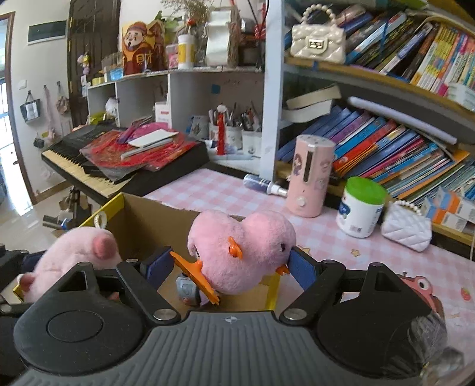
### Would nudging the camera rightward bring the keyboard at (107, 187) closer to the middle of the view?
No

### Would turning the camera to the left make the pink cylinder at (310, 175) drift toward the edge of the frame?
Yes

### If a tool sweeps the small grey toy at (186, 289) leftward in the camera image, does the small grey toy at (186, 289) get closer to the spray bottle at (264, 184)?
No

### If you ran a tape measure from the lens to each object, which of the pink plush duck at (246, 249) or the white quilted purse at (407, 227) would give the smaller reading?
The pink plush duck

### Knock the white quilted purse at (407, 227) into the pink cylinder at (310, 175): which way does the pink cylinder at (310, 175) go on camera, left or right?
Left

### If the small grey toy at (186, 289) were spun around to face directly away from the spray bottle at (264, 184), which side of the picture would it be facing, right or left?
Left

